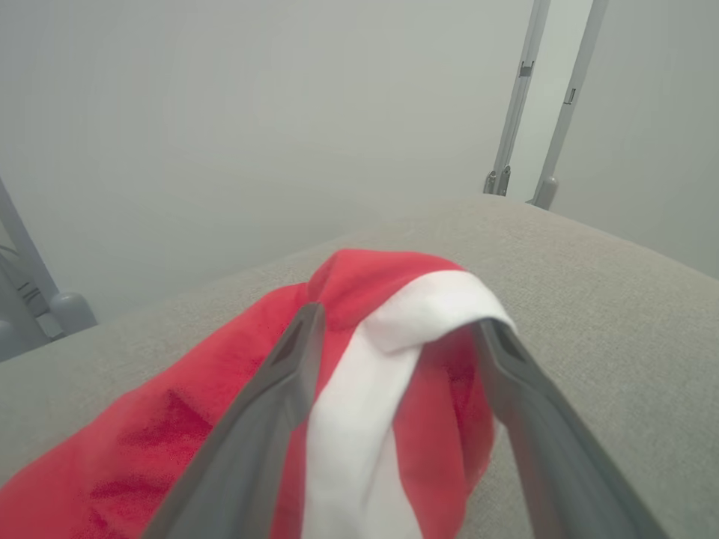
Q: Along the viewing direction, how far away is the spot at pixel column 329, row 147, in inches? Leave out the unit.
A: 24.9
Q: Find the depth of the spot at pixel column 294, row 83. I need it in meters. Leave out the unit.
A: 0.542
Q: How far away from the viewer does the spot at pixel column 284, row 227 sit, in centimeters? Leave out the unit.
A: 66.3
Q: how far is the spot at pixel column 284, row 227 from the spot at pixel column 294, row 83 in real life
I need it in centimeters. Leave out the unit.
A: 23.4
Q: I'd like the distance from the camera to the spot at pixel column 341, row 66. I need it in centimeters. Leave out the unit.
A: 56.9
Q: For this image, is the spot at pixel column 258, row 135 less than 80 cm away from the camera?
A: Yes.
